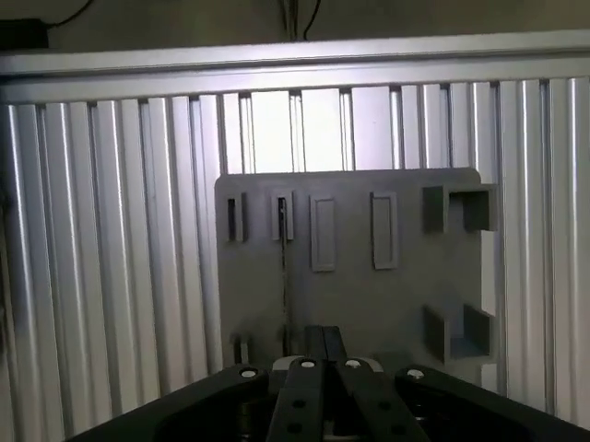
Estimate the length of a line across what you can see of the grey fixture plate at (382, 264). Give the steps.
Real size ≈ 20.6 cm
Edge pixels: (218, 274), (480, 274)
Size in pixels = 480 - 218 = 262 px
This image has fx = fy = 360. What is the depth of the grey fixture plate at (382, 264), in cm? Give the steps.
Distance from the camera = focal length · real size / size in pixels = 360 · 20.6 / 262 = 28.3 cm
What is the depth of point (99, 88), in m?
0.282
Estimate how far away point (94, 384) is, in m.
0.290
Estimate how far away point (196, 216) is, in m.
0.287
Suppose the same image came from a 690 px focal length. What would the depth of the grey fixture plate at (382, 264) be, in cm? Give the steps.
Distance from the camera = focal length · real size / size in pixels = 690 · 20.6 / 262 = 54.3 cm
